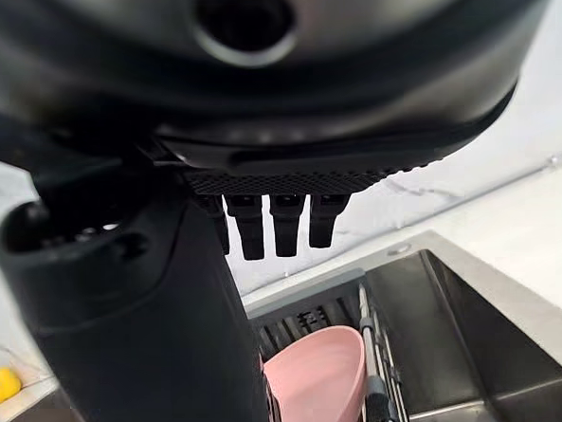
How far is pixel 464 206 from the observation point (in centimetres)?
44.4

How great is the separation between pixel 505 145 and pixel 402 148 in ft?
1.54

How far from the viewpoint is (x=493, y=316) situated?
159 mm

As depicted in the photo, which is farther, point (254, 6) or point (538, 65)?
point (538, 65)

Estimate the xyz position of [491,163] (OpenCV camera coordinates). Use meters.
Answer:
(0.312, -0.070, 0.425)

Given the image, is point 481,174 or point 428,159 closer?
point 428,159

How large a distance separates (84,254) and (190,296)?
22 mm

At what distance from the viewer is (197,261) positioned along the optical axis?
6.2 cm

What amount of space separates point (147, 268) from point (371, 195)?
0.47 m

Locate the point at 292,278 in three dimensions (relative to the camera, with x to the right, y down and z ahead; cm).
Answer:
(2.3, 13.6, 56.5)

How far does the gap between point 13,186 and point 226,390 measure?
2.314 ft

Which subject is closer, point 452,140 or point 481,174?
point 452,140

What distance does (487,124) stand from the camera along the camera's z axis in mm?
63

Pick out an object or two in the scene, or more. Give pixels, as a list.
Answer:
- plate (314,383)

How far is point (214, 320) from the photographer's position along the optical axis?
0.07 metres

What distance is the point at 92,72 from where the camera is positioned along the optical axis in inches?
1.79

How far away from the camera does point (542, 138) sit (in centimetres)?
40.0

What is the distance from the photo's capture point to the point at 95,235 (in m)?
0.05
